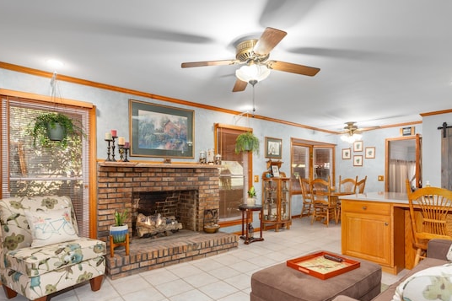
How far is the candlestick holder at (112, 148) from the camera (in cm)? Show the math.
Opposite edges: (111, 133), (110, 161)
Actual size ≈ 36.4 cm
Apparent size = √((111 - 110)² + (161 - 133)²) = 28 px
Focal length ≈ 270 px
Distance = focal length × actual size / apparent size = 270 × 36.4 / 28 = 351.0 cm
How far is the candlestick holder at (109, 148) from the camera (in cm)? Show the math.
Opposite edges: (108, 139), (109, 161)
Actual size ≈ 27.9 cm
Apparent size = √((109 - 108)² + (161 - 139)²) = 22 px
Distance = focal length × actual size / apparent size = 270 × 27.9 / 22 = 342.4 cm
